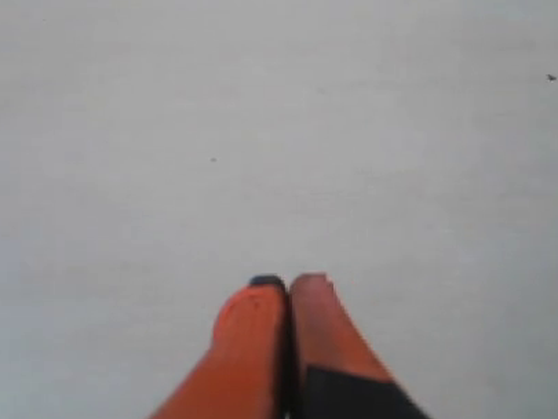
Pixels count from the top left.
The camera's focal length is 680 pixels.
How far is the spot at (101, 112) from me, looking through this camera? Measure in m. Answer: 0.395 m
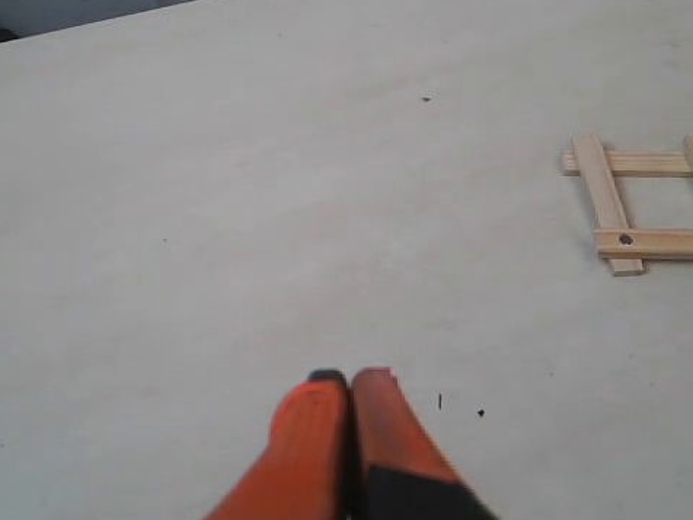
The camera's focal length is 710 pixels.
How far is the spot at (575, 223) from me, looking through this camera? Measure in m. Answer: 0.466 m
